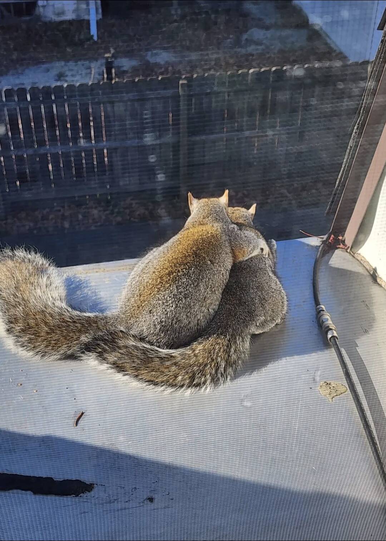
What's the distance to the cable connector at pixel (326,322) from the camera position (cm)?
77.6 cm
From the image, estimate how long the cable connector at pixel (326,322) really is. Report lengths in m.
0.047 m
